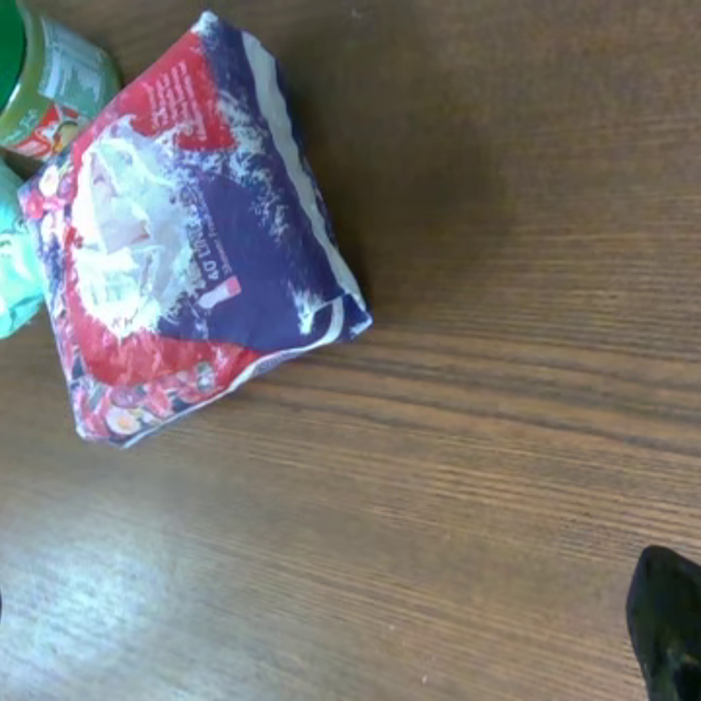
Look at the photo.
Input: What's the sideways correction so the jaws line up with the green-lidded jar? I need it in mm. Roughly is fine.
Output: 134 left
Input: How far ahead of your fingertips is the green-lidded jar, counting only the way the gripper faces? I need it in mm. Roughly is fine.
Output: 226
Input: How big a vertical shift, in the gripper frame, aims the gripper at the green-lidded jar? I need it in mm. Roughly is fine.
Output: 65 up
